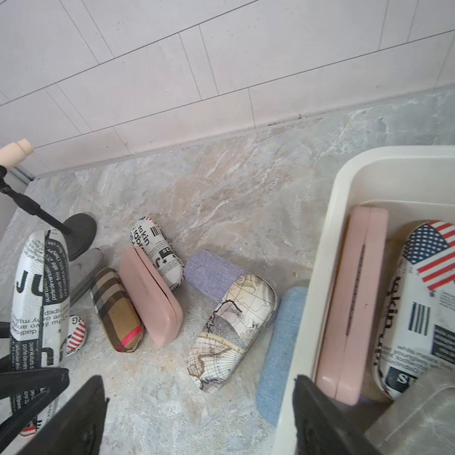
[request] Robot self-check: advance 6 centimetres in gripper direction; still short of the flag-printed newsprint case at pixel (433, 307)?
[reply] yes
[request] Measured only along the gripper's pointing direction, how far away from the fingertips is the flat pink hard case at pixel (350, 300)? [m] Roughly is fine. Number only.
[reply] 0.11
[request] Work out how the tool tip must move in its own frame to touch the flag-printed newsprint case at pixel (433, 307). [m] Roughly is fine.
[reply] 0.20 to the right, 0.06 down and 0.11 forward
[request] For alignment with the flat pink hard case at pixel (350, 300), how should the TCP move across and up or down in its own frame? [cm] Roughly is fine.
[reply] 13 to the right and 5 down
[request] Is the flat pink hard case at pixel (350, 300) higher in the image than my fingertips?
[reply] yes
